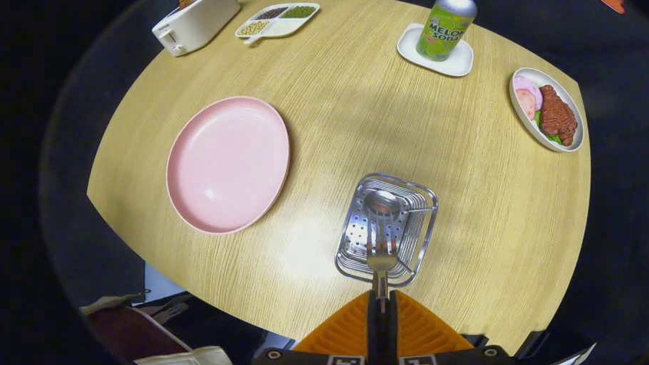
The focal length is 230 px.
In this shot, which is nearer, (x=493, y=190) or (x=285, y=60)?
(x=493, y=190)

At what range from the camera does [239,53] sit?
372 mm

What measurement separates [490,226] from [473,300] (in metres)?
0.127

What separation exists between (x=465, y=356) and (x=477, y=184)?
28.6cm

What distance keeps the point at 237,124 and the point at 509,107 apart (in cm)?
44.0

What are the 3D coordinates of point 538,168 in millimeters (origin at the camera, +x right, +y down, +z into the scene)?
(335, -35, 260)

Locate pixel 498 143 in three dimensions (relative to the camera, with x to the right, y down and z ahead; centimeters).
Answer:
(25.6, -7.6, 28.0)

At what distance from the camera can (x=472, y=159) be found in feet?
0.922

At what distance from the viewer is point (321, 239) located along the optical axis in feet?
0.943

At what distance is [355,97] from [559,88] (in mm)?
418

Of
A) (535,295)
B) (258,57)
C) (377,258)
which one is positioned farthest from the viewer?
(258,57)

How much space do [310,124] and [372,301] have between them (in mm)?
272

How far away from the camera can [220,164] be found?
32.1 centimetres

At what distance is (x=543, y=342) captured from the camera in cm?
17.4

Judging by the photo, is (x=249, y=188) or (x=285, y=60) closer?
(x=249, y=188)

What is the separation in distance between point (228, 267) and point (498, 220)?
0.391 meters

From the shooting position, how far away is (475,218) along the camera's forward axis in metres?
0.264

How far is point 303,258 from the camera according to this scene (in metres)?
0.285

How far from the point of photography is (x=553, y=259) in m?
0.224

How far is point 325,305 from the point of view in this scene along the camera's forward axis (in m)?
0.268

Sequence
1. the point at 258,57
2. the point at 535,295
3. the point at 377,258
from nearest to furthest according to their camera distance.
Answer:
the point at 377,258
the point at 535,295
the point at 258,57

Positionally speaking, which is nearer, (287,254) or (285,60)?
(287,254)

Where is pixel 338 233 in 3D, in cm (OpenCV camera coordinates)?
(1.6, 7.2, 28.6)
